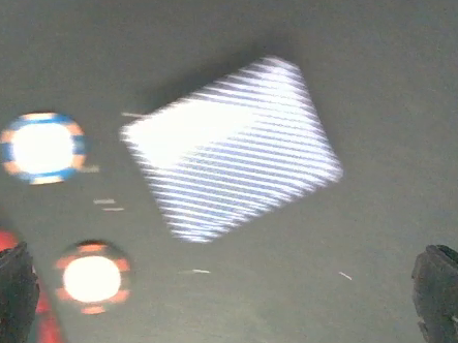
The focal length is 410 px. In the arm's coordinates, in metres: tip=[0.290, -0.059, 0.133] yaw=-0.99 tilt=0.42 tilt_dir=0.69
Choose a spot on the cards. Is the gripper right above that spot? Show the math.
Cards: at (233, 150)
Spot straight below the gripper: (234, 183)
Gap right in the picture ≈ -0.001 m
Gap up in the picture ≈ 0.019 m
Picture right, in the arm's axes = (cos(yaw), sin(yaw)) = (cos(-0.99), sin(-0.99)) = (0.549, -0.836)
Picture up, in the arm's axes = (-sin(yaw), cos(yaw)) = (0.836, 0.549)
Move = gap right × picture right + gap up × picture up = -0.001 × (0.549, -0.836) + 0.019 × (0.836, 0.549) = (0.015, 0.011) m
New position = tip + move = (0.290, -0.059) + (0.015, 0.011) = (0.305, -0.048) m
Length of the move = √(0.015² + 0.011²) = 0.019 m
Lined up (within 0.02 m)? 0.019 < 0.02, so yes
